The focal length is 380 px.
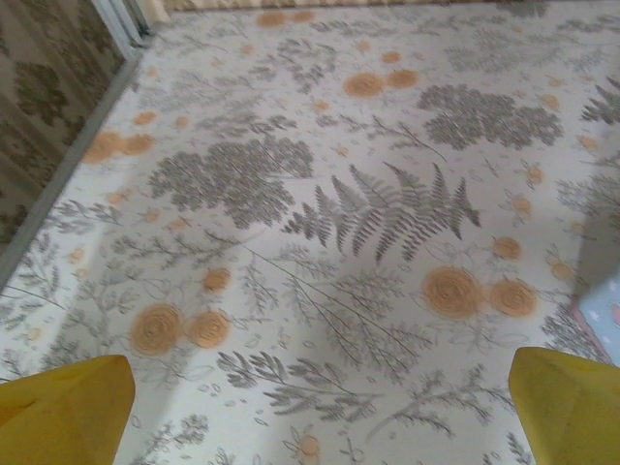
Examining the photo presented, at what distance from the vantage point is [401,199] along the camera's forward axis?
315 mm

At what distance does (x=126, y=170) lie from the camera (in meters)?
0.367

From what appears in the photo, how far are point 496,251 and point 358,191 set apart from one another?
0.118m

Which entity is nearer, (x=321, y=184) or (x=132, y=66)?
(x=321, y=184)

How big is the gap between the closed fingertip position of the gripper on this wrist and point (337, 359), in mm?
167

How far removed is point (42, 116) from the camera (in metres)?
0.427

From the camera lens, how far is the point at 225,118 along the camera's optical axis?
391mm

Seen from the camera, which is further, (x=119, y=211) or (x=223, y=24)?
(x=223, y=24)

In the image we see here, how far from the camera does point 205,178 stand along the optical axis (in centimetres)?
35.0

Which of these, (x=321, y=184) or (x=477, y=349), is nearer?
(x=477, y=349)

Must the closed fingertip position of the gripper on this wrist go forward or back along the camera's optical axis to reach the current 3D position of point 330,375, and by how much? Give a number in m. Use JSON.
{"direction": "forward", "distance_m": 0.153}

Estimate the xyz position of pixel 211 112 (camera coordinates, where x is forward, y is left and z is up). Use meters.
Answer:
(0.398, 0.108, 0.127)

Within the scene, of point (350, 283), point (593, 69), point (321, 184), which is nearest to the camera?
point (350, 283)

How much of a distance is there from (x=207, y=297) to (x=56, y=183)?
0.835ft

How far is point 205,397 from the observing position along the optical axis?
0.248m

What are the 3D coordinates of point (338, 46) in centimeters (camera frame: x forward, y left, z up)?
(43.7, -2.9, 21.8)

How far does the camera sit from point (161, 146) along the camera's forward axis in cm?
37.9

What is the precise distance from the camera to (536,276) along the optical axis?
26.8 cm

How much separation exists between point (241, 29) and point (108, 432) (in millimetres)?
500

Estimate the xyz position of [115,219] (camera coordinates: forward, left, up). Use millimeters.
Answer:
(336, 177, 12)

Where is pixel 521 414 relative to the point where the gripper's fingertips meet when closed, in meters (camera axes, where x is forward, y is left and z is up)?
(-0.003, -0.049, -0.009)

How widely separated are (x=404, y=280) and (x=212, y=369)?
14.9 cm

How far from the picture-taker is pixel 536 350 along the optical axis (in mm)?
86

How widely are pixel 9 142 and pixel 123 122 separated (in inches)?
4.57

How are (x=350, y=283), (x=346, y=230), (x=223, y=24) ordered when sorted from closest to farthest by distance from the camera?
(x=350, y=283)
(x=346, y=230)
(x=223, y=24)

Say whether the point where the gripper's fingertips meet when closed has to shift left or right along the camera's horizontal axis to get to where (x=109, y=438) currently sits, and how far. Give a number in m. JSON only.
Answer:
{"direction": "left", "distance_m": 0.048}

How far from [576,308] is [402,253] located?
12.1 cm
